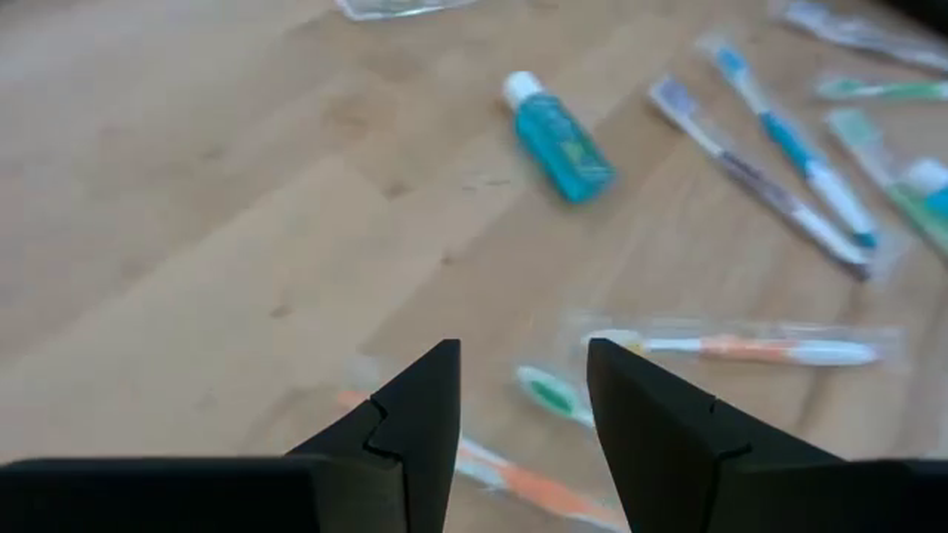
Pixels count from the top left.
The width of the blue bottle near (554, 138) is 3 cm.
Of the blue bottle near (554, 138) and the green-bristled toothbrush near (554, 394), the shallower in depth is the green-bristled toothbrush.
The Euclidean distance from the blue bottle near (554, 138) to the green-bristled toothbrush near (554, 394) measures 15 cm.
